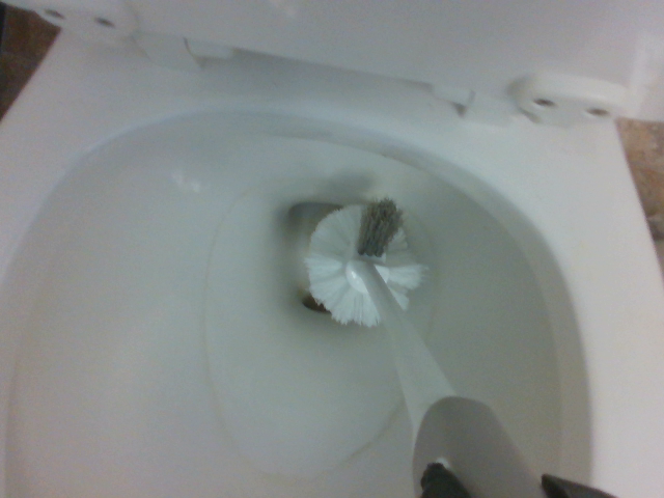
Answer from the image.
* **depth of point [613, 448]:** 274 millimetres.
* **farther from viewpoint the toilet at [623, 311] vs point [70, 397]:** Point [70, 397].
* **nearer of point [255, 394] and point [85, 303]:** Point [85, 303].
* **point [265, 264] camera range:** 483 millimetres.
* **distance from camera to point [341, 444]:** 453 millimetres.
